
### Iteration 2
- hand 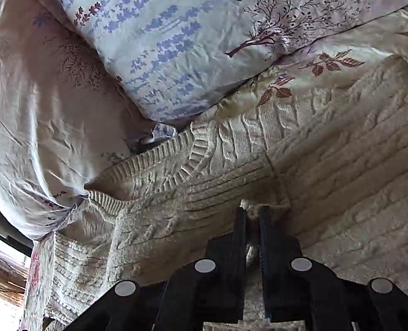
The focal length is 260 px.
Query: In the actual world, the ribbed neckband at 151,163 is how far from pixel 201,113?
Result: 3.2 inches

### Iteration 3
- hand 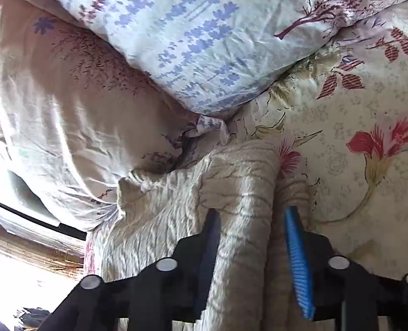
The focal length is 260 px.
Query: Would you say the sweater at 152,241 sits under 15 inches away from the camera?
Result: yes
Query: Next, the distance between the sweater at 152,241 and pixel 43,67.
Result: 8.2 inches
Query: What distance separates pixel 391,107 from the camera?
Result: 4.7 inches
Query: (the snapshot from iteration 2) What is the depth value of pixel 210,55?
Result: 8.6 inches
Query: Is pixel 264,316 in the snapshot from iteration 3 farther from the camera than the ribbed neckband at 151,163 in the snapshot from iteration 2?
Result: no
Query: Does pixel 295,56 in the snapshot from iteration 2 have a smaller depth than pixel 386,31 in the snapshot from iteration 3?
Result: no
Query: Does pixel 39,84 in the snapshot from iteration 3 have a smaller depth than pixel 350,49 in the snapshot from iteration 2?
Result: no
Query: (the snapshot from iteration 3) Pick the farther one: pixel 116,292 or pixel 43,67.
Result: pixel 43,67
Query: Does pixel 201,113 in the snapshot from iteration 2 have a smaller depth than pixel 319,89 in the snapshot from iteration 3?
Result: no
